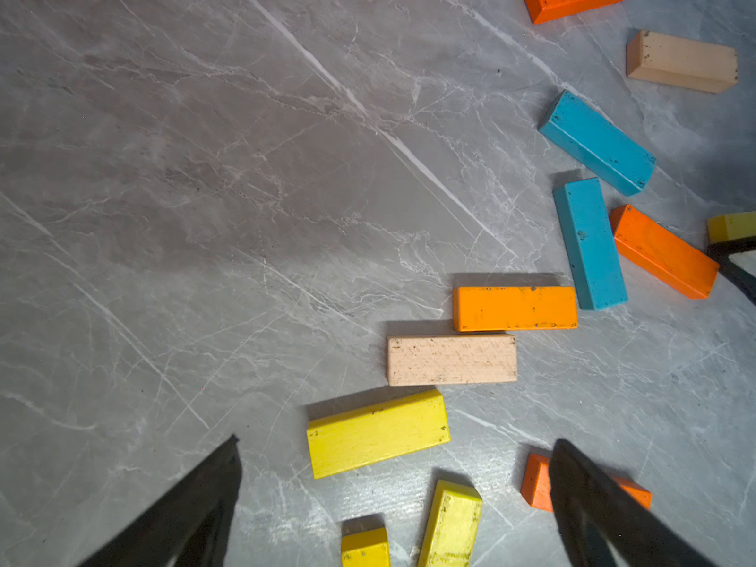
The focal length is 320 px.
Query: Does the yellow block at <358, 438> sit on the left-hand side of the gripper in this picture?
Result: Yes
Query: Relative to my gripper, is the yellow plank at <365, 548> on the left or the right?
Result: left
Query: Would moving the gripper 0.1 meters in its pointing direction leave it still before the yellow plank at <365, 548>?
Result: No
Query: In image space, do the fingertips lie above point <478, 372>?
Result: No
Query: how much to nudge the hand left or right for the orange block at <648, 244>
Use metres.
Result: 0.188 to the right
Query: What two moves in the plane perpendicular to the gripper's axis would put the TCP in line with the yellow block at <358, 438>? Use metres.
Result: 0.025 to the left, 0.084 down
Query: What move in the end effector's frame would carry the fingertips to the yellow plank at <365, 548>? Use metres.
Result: 0.020 to the left, 0.137 down, 0.042 forward
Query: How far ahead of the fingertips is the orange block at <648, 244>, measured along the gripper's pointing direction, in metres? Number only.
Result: 0.161
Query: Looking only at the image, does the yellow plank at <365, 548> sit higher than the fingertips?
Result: No
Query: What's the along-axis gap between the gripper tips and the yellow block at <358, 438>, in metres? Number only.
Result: 0.072
